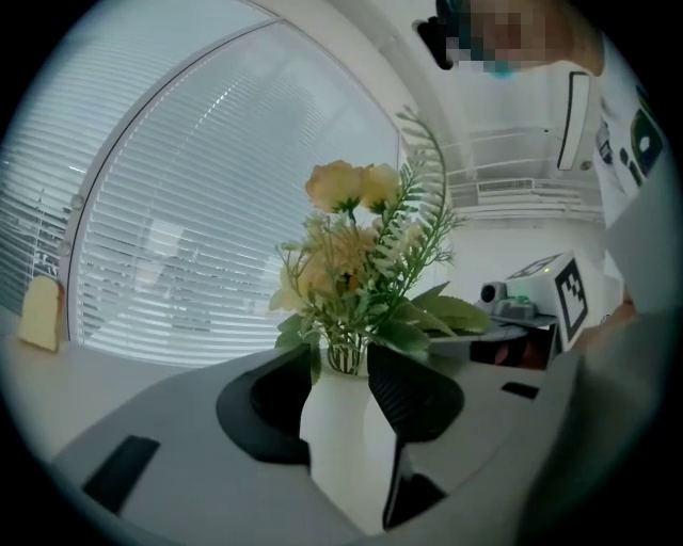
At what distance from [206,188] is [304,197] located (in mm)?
299

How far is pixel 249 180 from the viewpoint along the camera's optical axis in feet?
1.244

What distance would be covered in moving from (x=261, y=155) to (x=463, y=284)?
327.2cm

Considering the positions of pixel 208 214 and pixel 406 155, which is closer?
pixel 208 214

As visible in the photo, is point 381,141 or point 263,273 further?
point 381,141

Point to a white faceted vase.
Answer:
[347, 452]

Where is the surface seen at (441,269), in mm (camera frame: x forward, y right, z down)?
(2030, 1393, -26)

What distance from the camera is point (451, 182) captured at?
2.555 meters

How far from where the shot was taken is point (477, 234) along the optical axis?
2507 millimetres

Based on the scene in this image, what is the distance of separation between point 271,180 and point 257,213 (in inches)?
4.55

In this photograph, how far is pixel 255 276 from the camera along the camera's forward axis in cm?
41.6

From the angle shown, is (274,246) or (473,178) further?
(473,178)

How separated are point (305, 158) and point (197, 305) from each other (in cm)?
56.7

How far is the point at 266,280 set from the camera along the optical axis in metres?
0.437

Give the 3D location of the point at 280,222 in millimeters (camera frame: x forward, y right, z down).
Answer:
(457, -183, -148)

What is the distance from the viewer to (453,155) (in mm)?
1978

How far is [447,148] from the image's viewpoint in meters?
1.921

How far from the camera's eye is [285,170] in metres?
0.453
